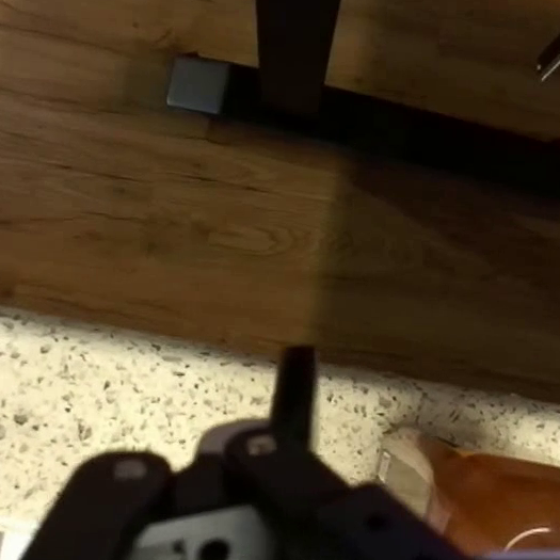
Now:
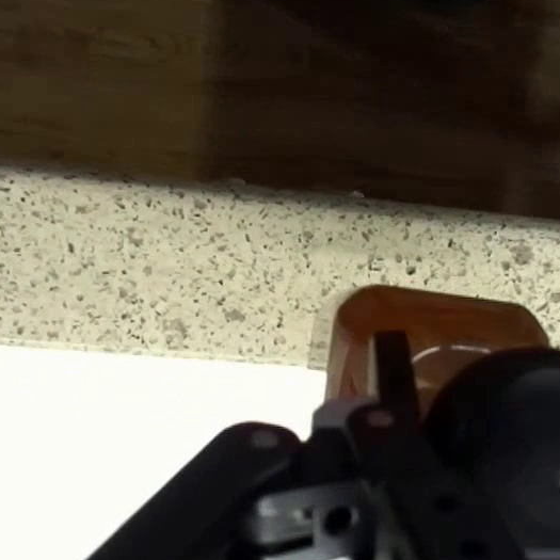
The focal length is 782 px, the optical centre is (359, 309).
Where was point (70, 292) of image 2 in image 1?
hidden
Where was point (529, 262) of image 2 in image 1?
out of view
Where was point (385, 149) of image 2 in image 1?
[493, 349]
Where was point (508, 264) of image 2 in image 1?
out of view
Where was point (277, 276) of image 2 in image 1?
hidden
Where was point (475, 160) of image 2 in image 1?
out of view
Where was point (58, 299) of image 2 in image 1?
hidden
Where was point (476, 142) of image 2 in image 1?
out of view
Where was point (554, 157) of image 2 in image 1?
out of view
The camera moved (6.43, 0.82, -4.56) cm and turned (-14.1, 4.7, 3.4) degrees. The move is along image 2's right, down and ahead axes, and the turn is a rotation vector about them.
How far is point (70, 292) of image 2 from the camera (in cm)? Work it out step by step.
Same point in image 1: hidden, so can't triangulate
Estimated depth: about 39.9 cm
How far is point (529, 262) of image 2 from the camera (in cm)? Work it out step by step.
Same point in image 1: out of view, so can't triangulate
Estimated depth: about 44.8 cm
